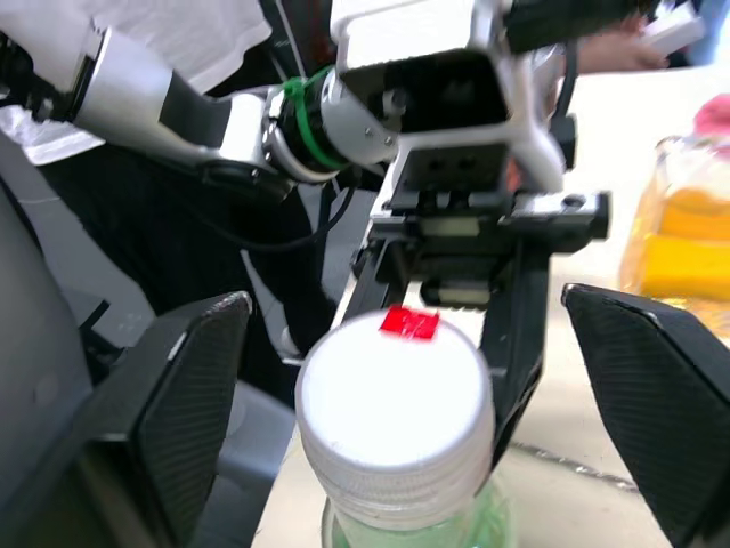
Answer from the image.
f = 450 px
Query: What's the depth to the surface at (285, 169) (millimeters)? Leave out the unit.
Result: 297
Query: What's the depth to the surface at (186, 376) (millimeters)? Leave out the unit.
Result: 69
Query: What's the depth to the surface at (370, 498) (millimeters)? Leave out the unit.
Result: 87
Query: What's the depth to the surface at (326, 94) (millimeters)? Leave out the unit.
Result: 250
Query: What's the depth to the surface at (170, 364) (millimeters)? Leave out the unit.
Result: 66
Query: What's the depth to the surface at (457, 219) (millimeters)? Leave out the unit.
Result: 147
